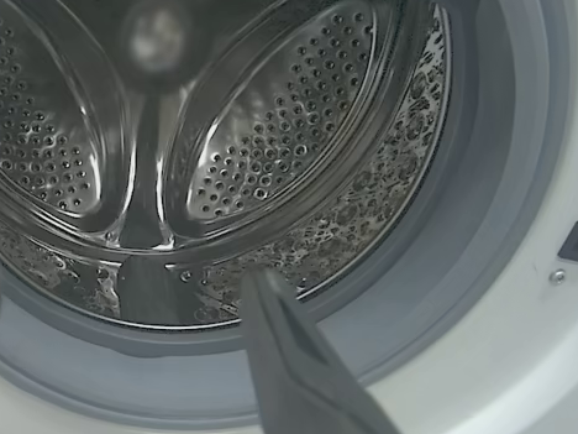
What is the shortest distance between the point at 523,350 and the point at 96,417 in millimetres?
251

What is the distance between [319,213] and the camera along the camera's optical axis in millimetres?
703

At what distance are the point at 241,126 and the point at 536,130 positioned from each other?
1.264ft

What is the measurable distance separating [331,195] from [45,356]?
0.423m

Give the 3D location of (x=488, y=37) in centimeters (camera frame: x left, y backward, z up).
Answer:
(-8.9, -30.9, 8.3)

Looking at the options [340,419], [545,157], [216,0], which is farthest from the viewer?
[216,0]

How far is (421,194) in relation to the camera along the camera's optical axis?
0.379 m

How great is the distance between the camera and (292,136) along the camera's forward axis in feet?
2.237

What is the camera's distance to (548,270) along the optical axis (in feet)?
1.206

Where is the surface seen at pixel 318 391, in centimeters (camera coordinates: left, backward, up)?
(-0.3, -8.3, -2.3)

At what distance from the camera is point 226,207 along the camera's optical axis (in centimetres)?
70.5

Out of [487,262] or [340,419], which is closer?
[340,419]

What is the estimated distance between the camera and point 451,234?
0.358m

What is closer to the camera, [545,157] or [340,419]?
[340,419]

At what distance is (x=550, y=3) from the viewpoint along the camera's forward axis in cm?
28.9

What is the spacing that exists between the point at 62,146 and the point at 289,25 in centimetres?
27.0

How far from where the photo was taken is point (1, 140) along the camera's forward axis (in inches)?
23.99

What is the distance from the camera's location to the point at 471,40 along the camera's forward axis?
323mm

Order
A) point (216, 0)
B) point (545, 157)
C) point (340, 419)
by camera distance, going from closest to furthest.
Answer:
point (340, 419) → point (545, 157) → point (216, 0)

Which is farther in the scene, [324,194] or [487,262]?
[324,194]

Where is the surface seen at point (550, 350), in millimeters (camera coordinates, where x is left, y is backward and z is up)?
(-146, -393, -77)

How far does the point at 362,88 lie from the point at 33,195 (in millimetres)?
375

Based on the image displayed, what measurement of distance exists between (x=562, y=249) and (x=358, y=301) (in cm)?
11.1
